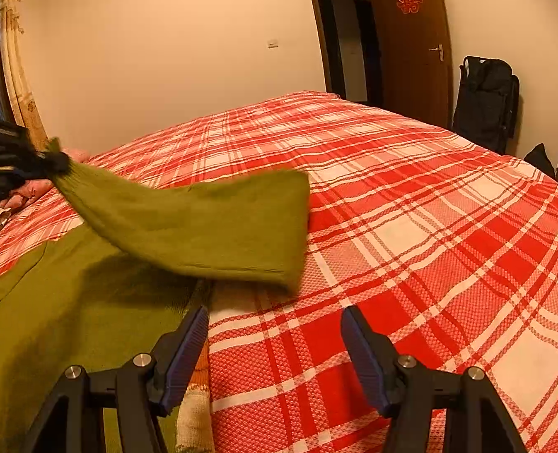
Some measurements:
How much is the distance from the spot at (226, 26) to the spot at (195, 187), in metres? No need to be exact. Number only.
2.03
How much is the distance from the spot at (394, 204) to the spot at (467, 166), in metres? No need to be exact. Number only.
0.18
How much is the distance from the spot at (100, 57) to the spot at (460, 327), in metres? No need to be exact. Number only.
2.37
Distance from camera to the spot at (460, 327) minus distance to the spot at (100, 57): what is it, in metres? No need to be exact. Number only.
-1.17
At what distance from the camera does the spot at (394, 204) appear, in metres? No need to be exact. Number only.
0.25
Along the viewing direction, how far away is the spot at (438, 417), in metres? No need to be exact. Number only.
0.08
